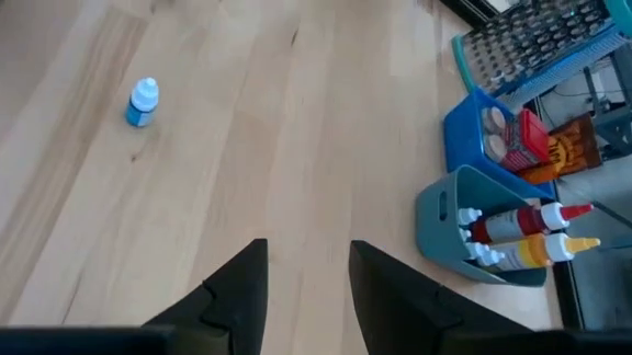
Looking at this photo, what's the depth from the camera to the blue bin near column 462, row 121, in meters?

0.460

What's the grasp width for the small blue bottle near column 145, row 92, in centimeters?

1.7

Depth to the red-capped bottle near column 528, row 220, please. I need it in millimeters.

389

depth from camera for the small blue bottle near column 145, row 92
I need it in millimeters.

243

